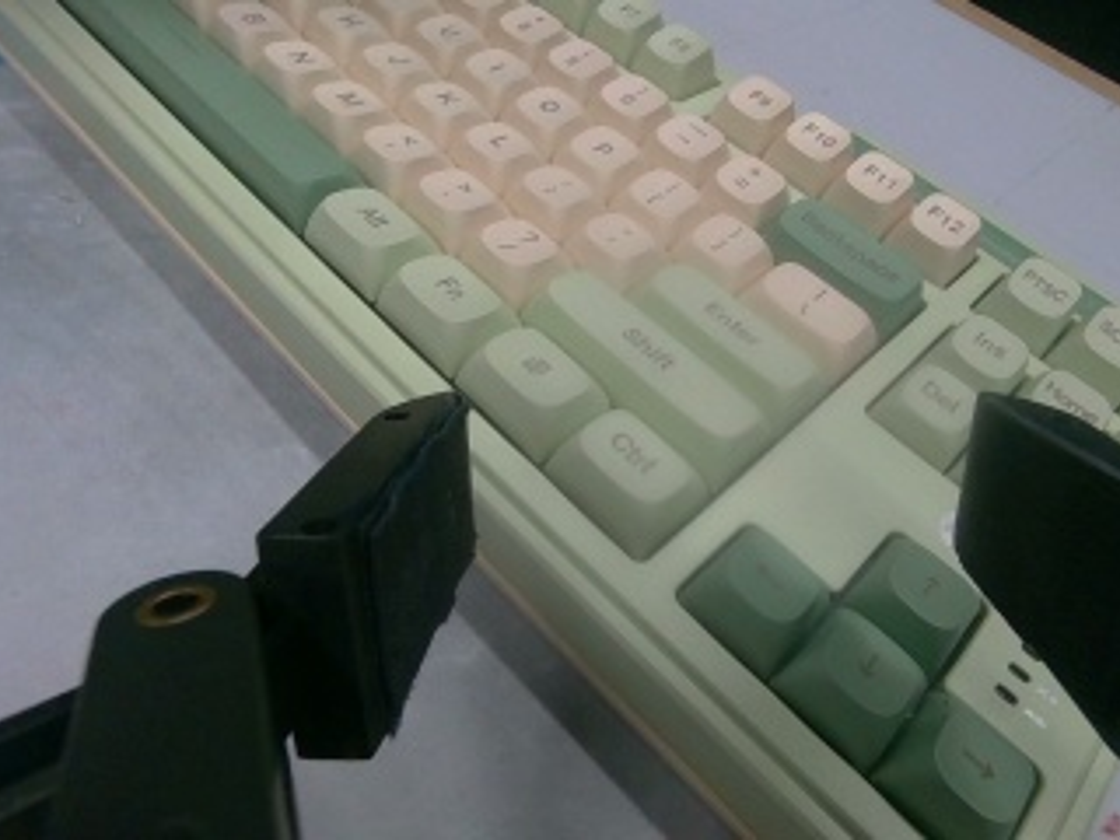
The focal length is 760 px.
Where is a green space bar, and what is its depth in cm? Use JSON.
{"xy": [285, 162], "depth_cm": 15.1}
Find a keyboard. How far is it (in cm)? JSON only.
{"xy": [519, 211], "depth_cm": 16.2}
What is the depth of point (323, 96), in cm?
16.5
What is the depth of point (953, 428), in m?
0.144
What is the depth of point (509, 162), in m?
0.165
